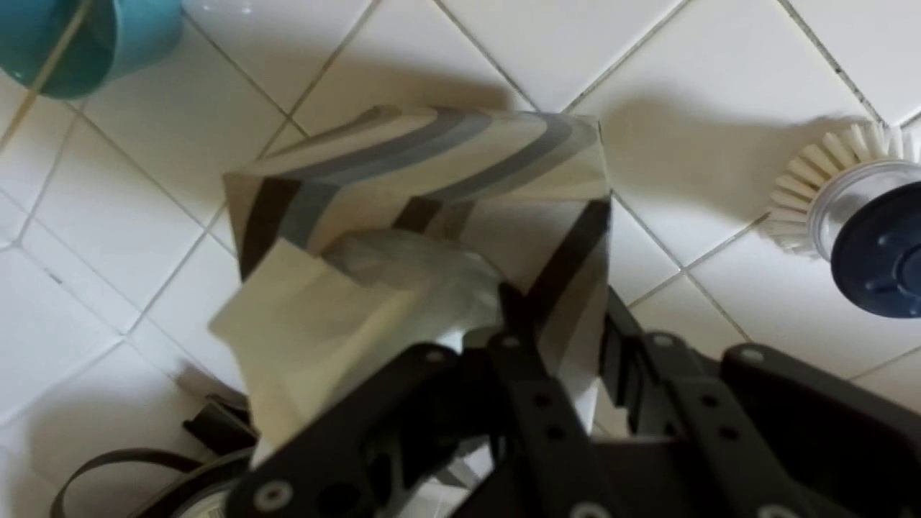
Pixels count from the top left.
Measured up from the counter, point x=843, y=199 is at 3.7 cm.
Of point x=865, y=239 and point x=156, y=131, point x=156, y=131 is lower.
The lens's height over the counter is 28.9 cm.
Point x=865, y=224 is 7.3 cm above the counter.
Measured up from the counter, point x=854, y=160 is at 1.8 cm.
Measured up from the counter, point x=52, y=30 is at 3.0 cm.
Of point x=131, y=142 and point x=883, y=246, point x=131, y=142 is lower.
